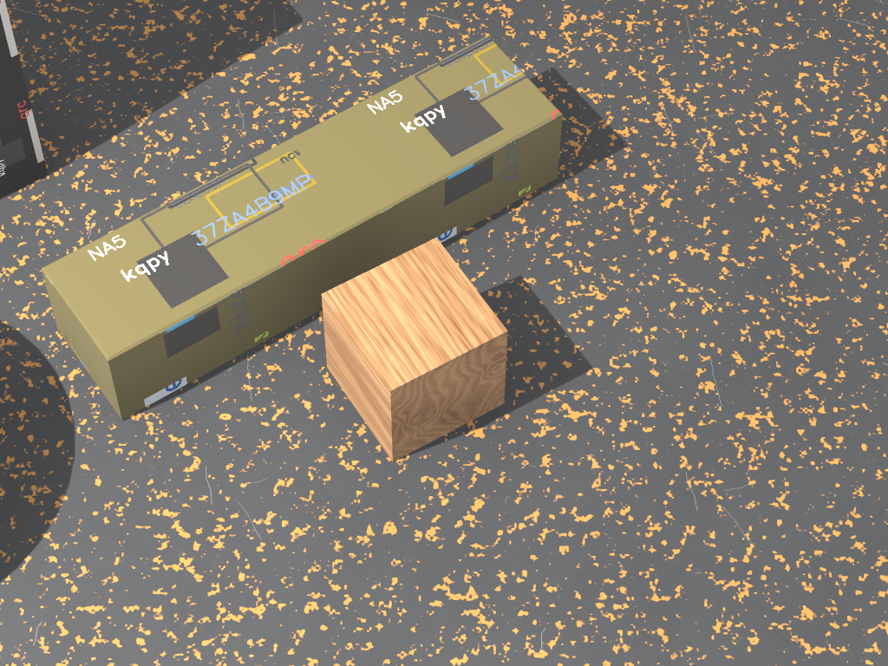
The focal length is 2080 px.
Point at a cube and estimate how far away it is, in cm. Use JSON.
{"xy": [414, 348], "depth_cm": 68.5}
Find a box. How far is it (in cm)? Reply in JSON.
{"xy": [302, 224], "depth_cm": 72.1}
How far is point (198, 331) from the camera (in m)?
0.710
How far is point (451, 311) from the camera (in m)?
0.693
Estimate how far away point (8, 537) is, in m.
0.696
